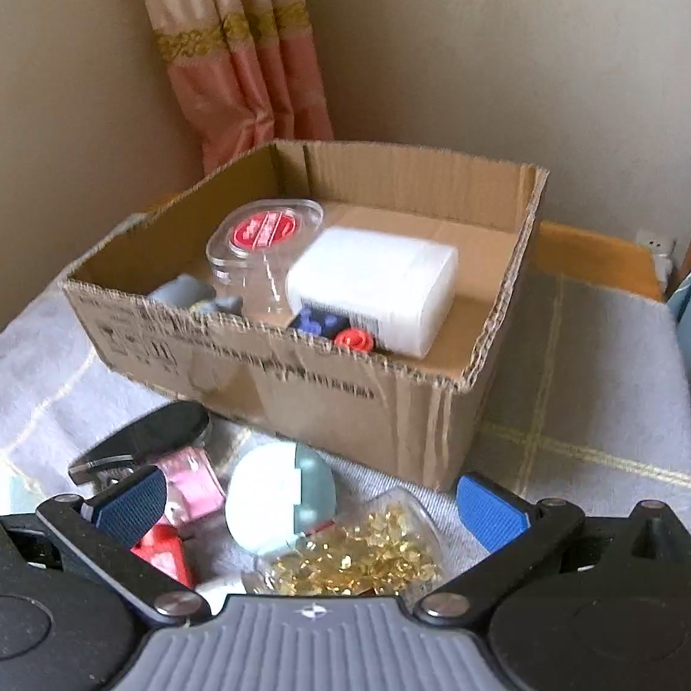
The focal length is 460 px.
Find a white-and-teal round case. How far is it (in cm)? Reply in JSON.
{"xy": [280, 498], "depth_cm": 19.6}
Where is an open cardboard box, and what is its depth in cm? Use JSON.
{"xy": [329, 388], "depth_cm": 18.6}
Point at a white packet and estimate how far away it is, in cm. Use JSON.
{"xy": [378, 291], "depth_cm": 22.9}
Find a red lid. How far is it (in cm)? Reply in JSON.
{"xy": [262, 236], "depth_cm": 28.4}
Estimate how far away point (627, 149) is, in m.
0.61
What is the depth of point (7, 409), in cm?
29.2
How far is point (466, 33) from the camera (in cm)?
62.6
